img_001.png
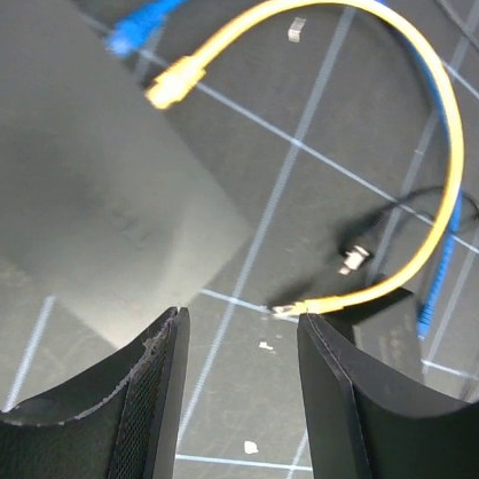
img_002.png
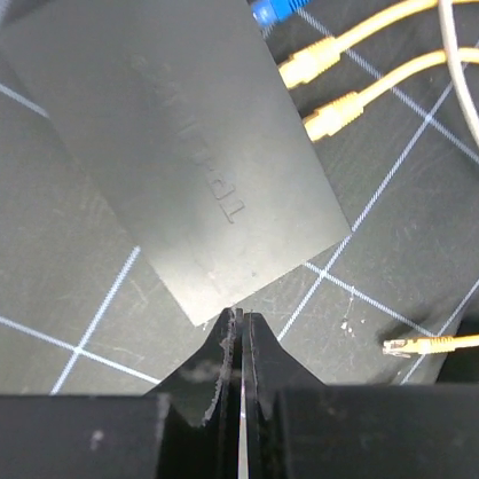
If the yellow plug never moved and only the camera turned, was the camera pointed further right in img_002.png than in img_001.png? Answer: no
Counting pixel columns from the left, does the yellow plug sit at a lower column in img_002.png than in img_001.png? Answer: no
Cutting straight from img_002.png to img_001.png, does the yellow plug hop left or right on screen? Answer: left
